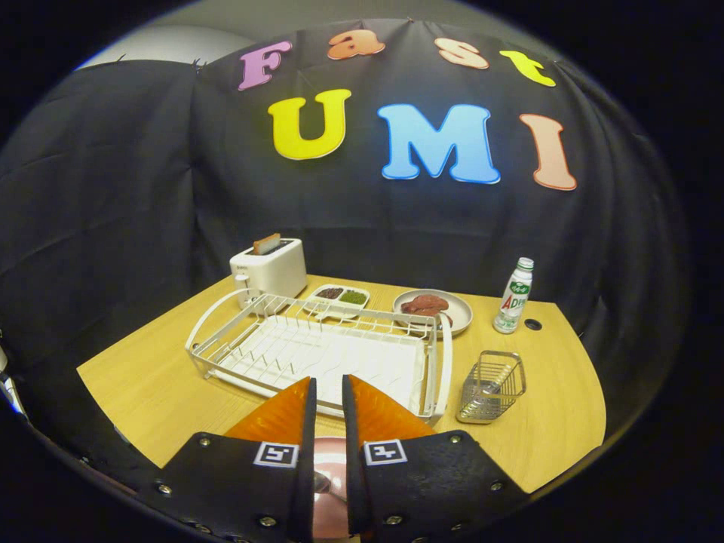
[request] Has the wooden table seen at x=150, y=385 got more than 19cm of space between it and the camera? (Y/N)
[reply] Y
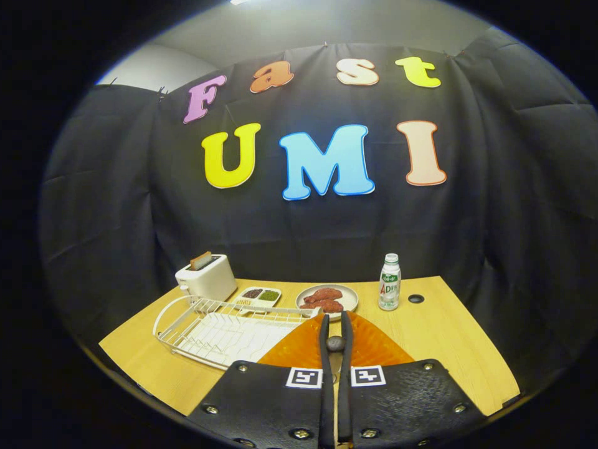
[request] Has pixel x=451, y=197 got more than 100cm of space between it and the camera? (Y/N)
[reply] N
